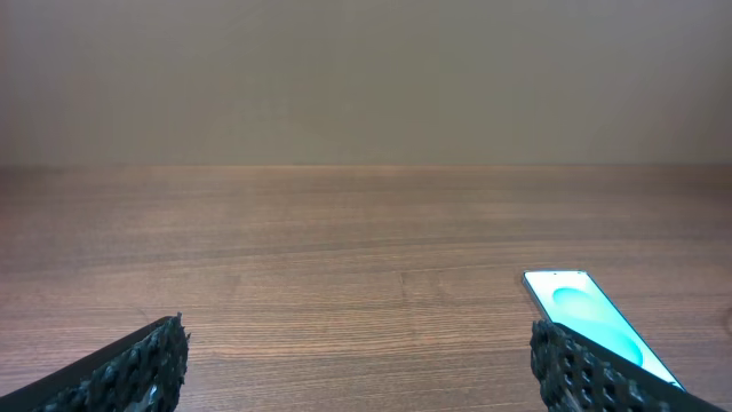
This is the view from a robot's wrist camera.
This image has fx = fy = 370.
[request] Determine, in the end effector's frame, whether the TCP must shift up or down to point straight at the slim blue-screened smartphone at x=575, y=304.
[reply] Down.
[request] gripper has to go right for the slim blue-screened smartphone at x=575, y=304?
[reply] Yes.
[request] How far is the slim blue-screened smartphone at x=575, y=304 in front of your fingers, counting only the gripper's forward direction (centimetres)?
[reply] 20.0 cm.
